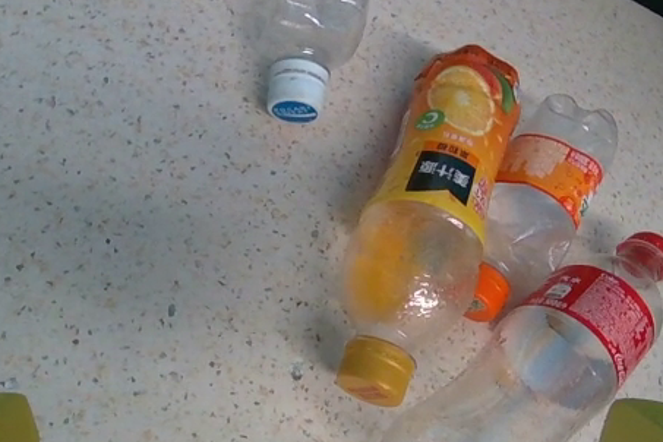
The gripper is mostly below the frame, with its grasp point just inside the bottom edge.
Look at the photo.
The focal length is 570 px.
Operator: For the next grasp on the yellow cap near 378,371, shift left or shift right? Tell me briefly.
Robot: Going by the photo, right.
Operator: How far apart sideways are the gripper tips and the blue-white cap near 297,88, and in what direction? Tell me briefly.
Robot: 0.4 inches left, roughly.
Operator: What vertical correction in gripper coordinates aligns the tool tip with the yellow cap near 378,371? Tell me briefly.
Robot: Move the gripper 3.5 inches down.
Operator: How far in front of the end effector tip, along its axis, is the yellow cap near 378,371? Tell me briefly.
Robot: The yellow cap near 378,371 is 4.4 inches ahead.
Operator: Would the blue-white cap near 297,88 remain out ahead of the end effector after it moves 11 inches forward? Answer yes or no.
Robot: no
